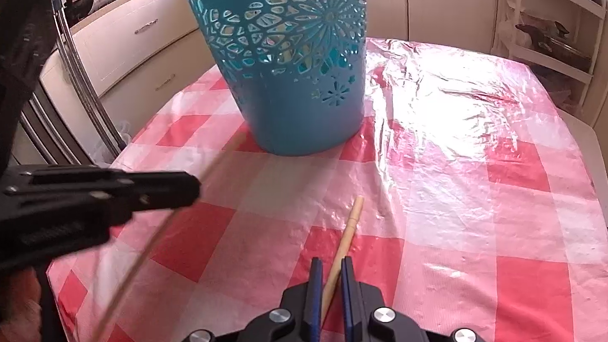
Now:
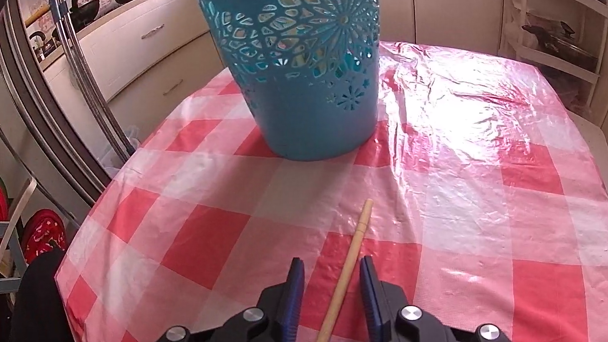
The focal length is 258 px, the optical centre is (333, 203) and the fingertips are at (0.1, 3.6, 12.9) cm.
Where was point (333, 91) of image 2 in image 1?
[318, 87]
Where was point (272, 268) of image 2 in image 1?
[256, 261]
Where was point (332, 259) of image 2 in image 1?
[314, 252]
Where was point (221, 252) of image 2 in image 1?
[207, 245]
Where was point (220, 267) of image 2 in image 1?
[206, 260]
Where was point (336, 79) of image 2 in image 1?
[321, 75]
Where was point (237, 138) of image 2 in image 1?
[225, 133]
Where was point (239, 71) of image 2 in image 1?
[227, 67]
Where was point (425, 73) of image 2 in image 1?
[414, 70]
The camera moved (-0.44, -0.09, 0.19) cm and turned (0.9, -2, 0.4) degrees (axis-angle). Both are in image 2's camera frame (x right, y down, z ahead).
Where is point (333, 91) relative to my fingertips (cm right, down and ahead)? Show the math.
Same point in image 1: (318, 87)
Lens distortion: small
Corrected for the turn = (318, 87) rotated by (-0.9, 2, -0.4) degrees = (326, 92)
Parallax in x = 326 - 333 = -7 px, too small to triangulate
Depth by eye ≈ 14.6 cm
Right of the camera ≈ 0.0 cm
Down from the camera ≈ -6.8 cm
Offset = (right, down, depth) - fingertips = (0.0, -6.8, 14.6) - (0.1, 3.6, 12.9) = (-0.1, -10.4, 1.7) cm
Would the fingertips close on that exact spot? no
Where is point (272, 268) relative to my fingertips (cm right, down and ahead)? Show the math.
Same point in image 1: (256, 261)
Lens distortion: small
Corrected for the turn = (256, 261) rotated by (-0.9, 2, -0.4) degrees = (266, 265)
Parallax in x = 266 - 272 = -6 px, too small to triangulate
Depth by eye ≈ 13.8 cm
Right of the camera ≈ -3.4 cm
Down from the camera ≈ 3.6 cm
Offset = (right, down, depth) - fingertips = (-3.4, 3.6, 13.8) - (0.1, 3.6, 12.9) = (-3.5, 0.0, 0.9) cm
Would the fingertips close on that exact spot? maybe
